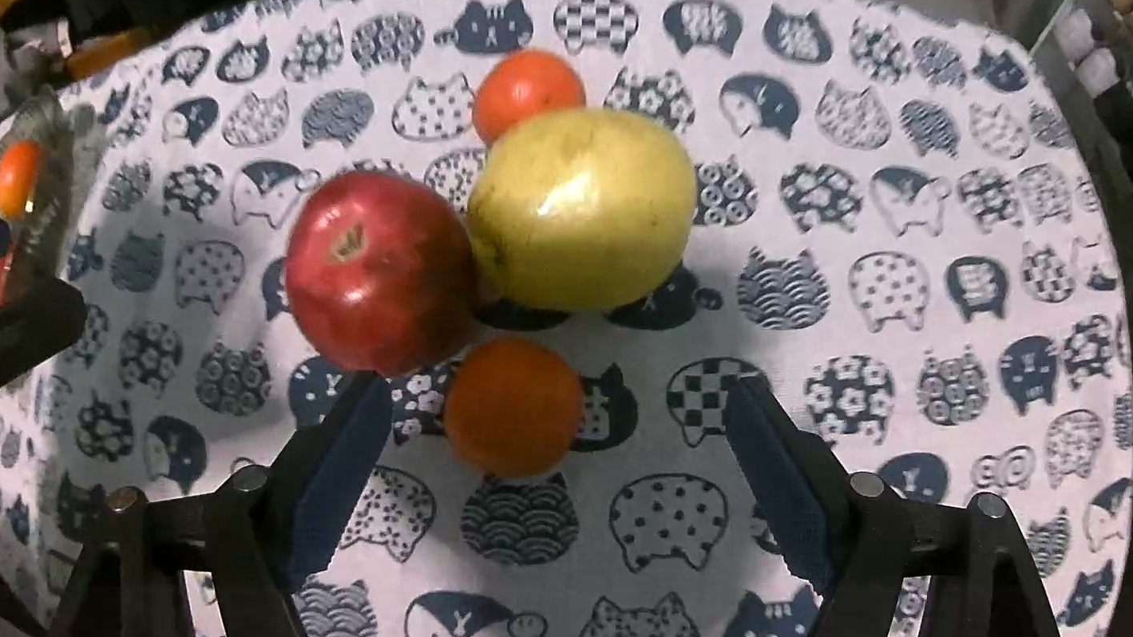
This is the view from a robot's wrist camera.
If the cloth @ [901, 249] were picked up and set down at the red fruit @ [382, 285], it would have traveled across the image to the left.
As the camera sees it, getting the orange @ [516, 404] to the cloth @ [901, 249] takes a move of 6.5in to the right, 1.8in up and 1.7in forward.
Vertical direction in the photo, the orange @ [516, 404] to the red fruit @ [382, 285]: up.
